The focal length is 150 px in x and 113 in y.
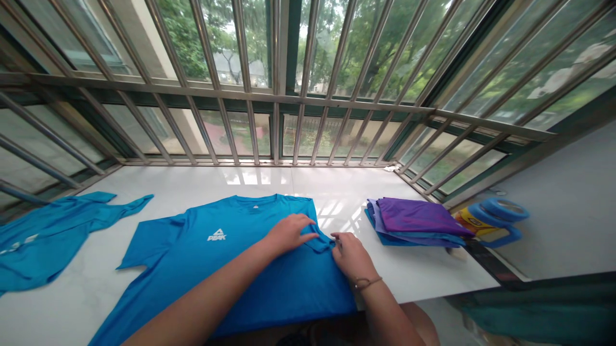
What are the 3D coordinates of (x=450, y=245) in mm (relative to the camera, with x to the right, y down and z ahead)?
(454, 318, 462)

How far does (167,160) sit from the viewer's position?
71.4 centimetres

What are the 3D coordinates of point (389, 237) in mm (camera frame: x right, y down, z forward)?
(276, 297, 480)

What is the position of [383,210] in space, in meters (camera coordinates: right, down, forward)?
(0.264, 0.184, 0.493)

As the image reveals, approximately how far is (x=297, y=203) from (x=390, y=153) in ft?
2.437

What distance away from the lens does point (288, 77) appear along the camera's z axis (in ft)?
1.797

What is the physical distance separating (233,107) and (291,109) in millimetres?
245

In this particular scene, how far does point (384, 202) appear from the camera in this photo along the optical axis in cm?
52.2

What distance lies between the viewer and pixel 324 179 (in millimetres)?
975

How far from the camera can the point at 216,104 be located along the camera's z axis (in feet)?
1.986

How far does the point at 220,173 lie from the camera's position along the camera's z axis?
0.766m

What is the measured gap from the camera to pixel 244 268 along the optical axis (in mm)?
289

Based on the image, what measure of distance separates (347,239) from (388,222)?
0.149 metres

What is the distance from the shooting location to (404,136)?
857 millimetres

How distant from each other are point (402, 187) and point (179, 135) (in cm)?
113.0

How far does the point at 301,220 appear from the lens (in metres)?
0.426
